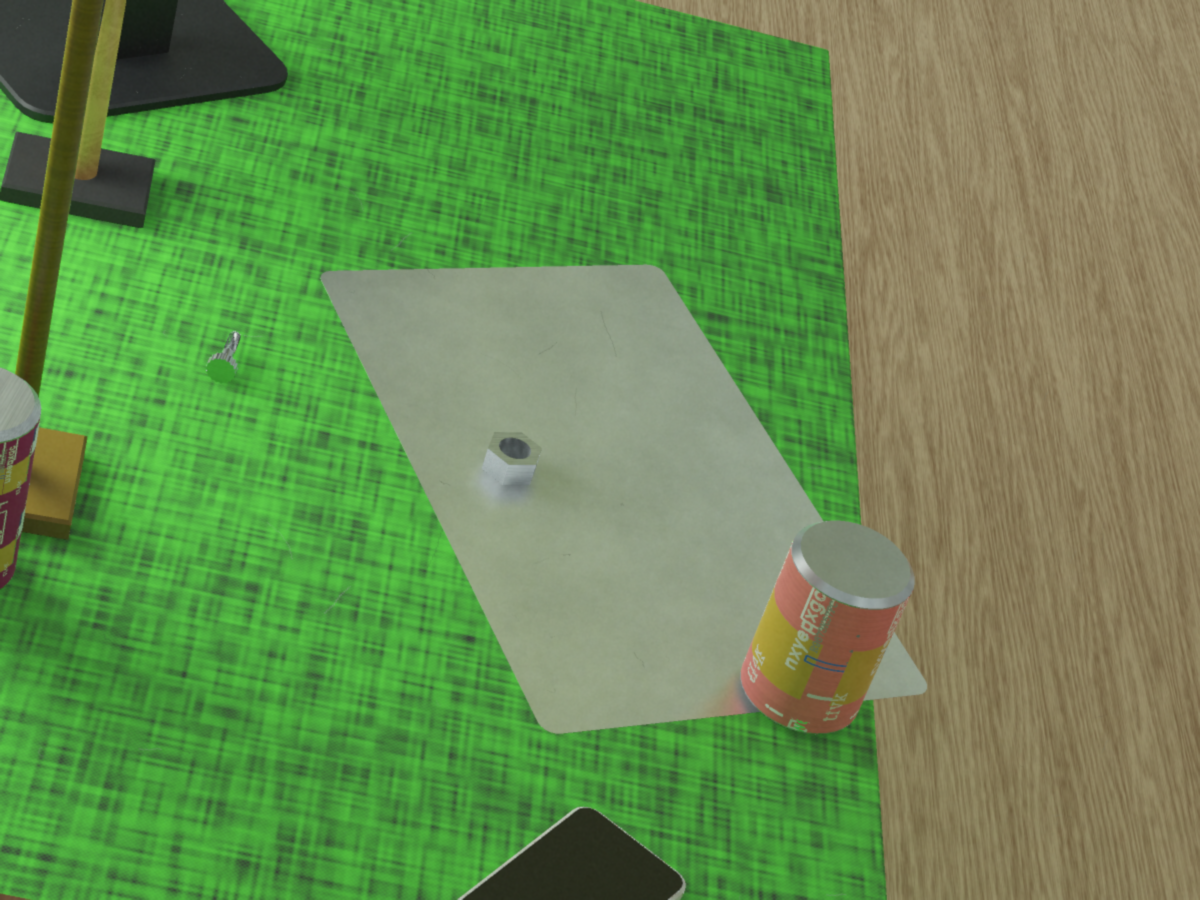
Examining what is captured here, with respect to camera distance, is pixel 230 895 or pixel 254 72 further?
pixel 254 72

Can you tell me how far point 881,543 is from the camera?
1.496 m

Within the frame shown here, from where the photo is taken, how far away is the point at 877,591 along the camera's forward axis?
1.460 meters

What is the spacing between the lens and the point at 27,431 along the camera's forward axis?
1365mm

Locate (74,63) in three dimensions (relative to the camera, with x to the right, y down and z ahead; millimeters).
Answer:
(-270, -199, 1324)

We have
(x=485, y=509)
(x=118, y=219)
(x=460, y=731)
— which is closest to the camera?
(x=460, y=731)

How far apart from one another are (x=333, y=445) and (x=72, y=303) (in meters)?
0.199

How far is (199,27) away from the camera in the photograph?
76.32 inches

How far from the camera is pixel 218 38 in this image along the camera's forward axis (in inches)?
76.12

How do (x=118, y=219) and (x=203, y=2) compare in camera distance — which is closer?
(x=118, y=219)

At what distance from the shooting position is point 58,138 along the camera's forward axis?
1.353 meters

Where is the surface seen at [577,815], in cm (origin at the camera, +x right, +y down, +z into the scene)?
(-1.2, 19.9, 140.7)

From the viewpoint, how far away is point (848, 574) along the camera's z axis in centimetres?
146.5

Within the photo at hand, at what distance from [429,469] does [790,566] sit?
0.871ft

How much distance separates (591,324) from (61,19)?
46.6cm

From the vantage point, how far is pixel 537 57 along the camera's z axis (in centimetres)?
205.7

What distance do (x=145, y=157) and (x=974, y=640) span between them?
121.8 cm
